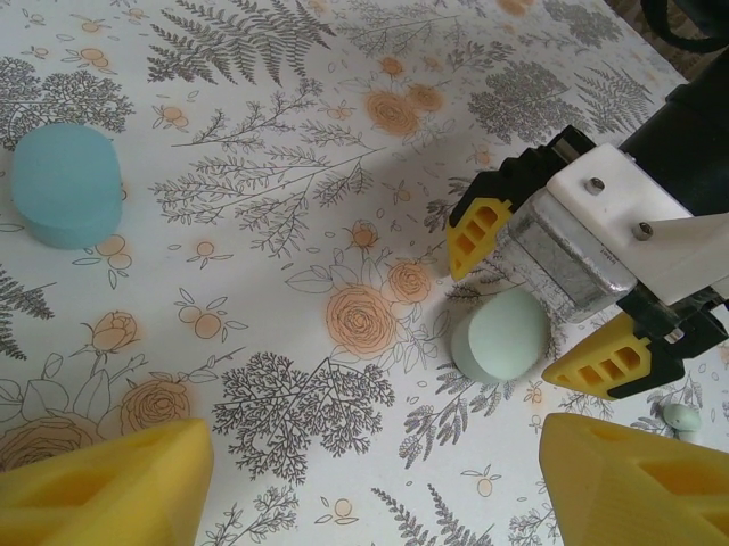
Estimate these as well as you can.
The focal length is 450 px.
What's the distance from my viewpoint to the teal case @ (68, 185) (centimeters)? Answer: 19 centimeters
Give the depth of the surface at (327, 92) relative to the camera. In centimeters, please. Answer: 32 centimeters
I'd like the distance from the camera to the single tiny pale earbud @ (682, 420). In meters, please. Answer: 0.27 meters
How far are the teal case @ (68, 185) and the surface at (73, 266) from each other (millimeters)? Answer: 36 millimeters
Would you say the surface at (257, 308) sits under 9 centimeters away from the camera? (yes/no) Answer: no
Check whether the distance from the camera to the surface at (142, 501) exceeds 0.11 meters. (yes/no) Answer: no
